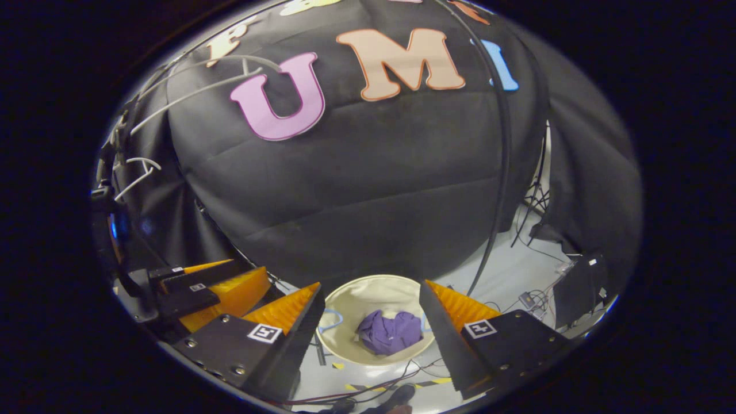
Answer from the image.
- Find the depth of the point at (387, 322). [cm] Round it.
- ~59 cm
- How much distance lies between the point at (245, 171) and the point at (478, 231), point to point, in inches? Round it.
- ~40 in
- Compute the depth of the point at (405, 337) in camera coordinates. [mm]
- ~514 mm
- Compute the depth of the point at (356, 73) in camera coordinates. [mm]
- ~368 mm
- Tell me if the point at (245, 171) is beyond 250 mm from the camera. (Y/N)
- Y
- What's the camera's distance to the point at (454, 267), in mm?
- ~958 mm
